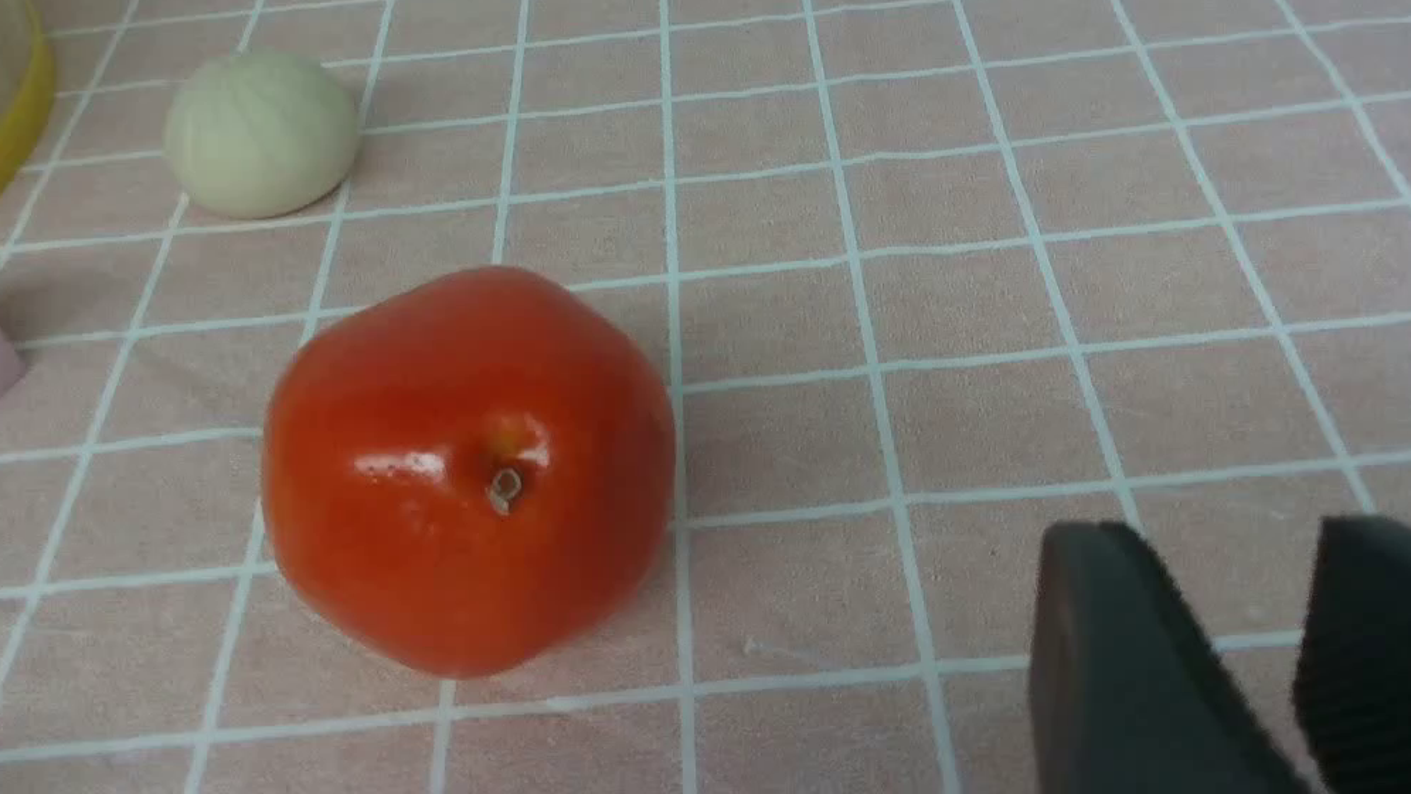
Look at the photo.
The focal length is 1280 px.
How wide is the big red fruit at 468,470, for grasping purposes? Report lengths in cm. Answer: 7.8 centimetres.
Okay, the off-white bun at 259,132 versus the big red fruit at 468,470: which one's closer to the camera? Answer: The big red fruit.
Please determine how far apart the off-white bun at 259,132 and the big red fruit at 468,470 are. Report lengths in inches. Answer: 7.1 inches.
